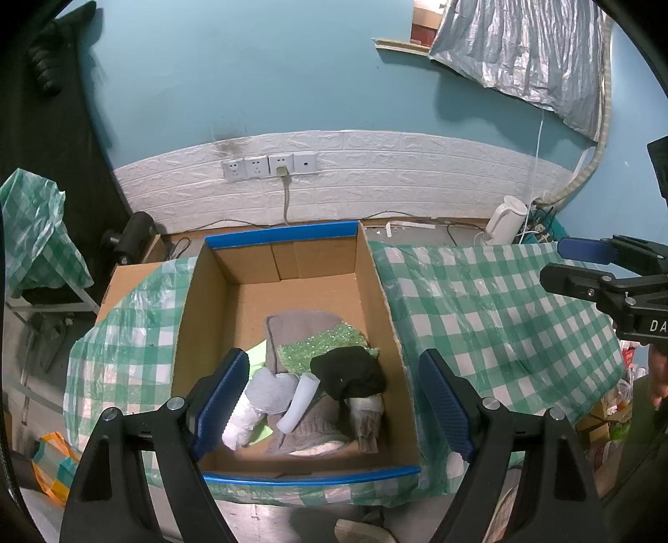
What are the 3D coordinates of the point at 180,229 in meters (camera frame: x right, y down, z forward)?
(-0.674, -0.232, 0.985)

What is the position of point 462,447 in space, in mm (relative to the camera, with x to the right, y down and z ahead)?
(42, 54, 62)

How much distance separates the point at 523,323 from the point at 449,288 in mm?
176

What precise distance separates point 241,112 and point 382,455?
912 mm

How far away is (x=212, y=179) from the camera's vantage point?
0.827 m

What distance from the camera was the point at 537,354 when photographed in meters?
0.340

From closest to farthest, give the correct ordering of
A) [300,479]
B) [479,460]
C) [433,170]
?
1. [479,460]
2. [300,479]
3. [433,170]

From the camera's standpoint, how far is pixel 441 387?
86mm

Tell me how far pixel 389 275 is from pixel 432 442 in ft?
0.870

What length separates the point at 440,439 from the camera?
258 millimetres

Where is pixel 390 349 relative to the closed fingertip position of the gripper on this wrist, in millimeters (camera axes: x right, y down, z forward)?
(61, 35, 124)

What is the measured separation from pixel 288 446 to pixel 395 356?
0.465ft

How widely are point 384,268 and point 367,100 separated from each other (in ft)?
1.937

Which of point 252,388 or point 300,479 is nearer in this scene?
point 300,479

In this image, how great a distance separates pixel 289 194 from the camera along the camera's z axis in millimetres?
925

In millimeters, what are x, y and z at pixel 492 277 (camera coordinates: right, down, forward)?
(318, -7, 436)

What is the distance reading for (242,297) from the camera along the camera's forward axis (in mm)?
404

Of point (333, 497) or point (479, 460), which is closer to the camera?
point (479, 460)

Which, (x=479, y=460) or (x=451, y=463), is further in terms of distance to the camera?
(x=451, y=463)

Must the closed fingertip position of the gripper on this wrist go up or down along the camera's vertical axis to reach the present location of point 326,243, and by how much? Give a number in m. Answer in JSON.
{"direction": "up", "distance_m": 0.090}

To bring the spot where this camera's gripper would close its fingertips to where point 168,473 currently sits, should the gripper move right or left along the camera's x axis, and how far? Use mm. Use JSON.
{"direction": "left", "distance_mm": 42}

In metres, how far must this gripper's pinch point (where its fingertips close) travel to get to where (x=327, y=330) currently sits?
0.212

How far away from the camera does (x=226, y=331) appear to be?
36.5 cm

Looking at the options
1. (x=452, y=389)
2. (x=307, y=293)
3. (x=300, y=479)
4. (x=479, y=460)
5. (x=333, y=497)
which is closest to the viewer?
(x=479, y=460)

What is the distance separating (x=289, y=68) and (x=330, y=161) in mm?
367

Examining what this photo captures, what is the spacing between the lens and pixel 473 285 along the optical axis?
42.5cm

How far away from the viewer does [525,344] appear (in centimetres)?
35.5
